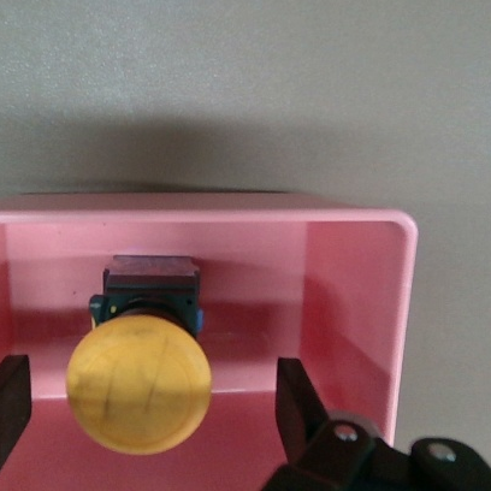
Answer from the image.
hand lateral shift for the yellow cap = 2 millimetres left
